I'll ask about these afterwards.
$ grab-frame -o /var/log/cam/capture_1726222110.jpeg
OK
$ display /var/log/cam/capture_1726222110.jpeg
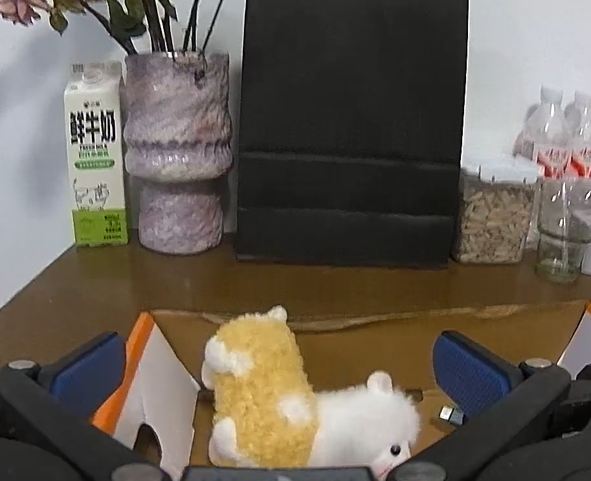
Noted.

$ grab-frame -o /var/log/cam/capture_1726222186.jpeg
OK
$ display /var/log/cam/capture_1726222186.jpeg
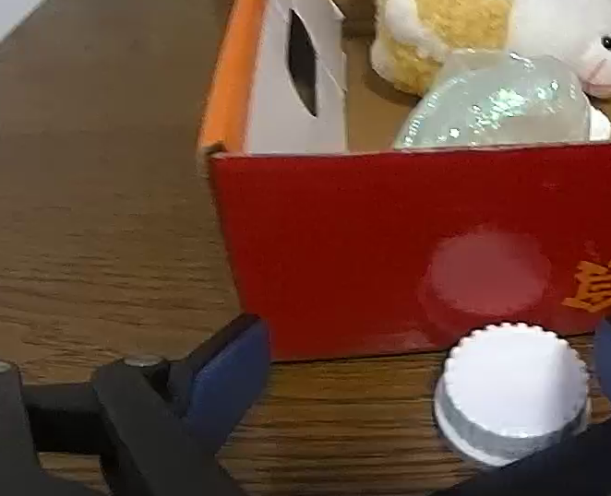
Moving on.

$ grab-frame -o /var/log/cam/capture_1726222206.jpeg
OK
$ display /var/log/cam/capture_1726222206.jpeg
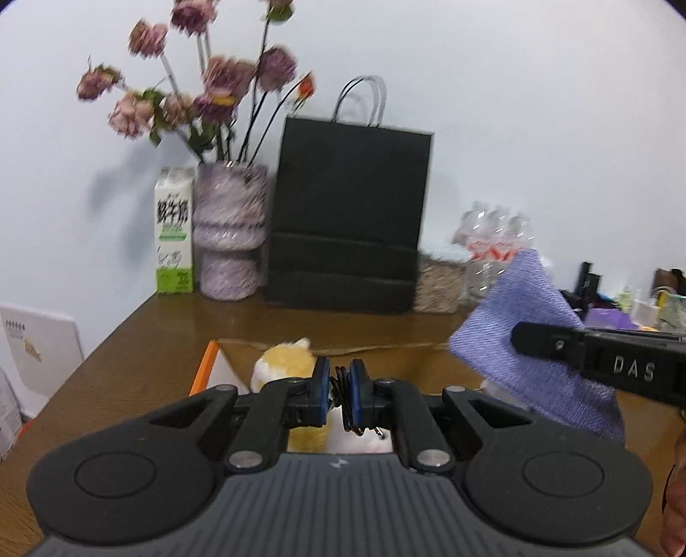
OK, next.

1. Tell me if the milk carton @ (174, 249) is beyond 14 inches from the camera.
yes
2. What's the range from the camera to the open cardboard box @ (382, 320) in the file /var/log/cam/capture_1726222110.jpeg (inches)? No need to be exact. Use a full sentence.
Seen from the camera, the open cardboard box @ (382, 320) in the file /var/log/cam/capture_1726222110.jpeg lies at a depth of 13 inches.
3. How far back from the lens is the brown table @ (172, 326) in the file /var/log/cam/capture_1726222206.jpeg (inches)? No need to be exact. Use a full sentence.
The distance between the lens and the brown table @ (172, 326) in the file /var/log/cam/capture_1726222206.jpeg is 17 inches.
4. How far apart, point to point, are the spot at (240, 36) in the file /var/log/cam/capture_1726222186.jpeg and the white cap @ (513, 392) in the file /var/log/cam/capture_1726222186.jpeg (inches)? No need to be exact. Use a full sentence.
The distance of the spot at (240, 36) in the file /var/log/cam/capture_1726222186.jpeg from the white cap @ (513, 392) in the file /var/log/cam/capture_1726222186.jpeg is about 5 inches.
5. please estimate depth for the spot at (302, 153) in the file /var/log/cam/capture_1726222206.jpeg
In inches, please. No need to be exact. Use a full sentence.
The distance between the lens and the spot at (302, 153) in the file /var/log/cam/capture_1726222206.jpeg is 19 inches.
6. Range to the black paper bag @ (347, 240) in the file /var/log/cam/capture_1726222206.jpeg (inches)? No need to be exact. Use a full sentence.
The photo places the black paper bag @ (347, 240) in the file /var/log/cam/capture_1726222206.jpeg at a depth of 21 inches.
